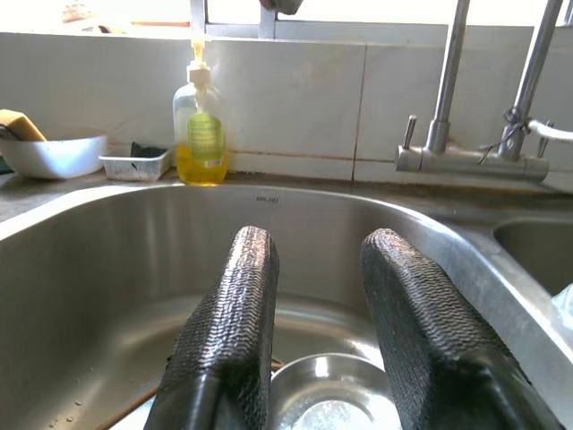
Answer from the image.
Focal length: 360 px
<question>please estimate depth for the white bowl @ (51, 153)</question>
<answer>46.3 cm.</answer>
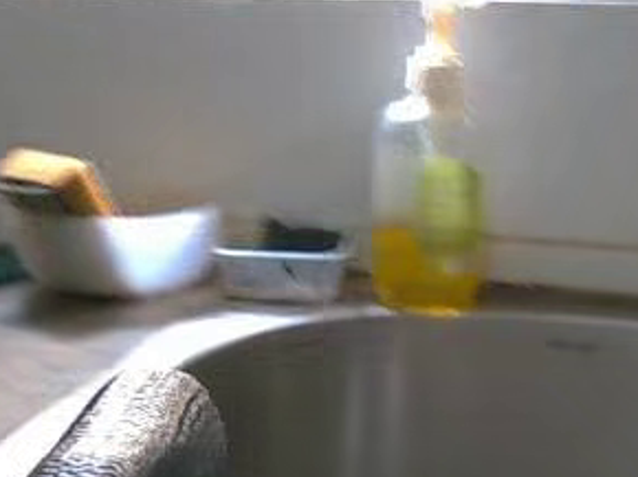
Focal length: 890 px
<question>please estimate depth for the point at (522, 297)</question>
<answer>58.7 cm.</answer>
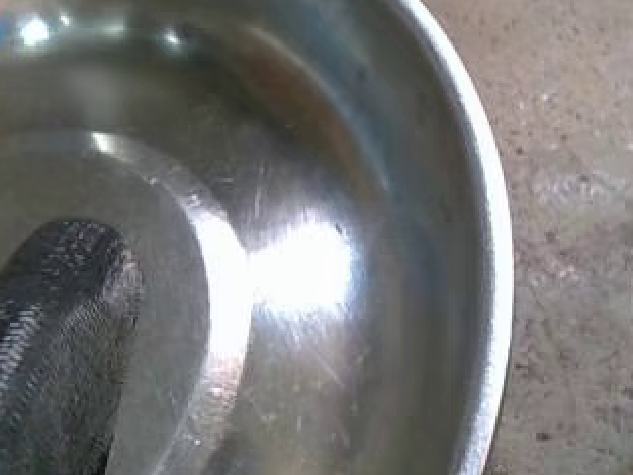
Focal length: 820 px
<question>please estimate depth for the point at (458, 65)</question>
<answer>12.4 cm.</answer>
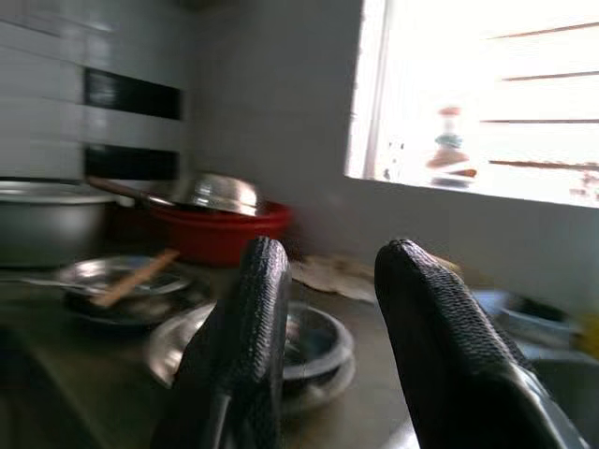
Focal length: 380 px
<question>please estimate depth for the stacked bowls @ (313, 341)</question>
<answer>38.5 cm.</answer>
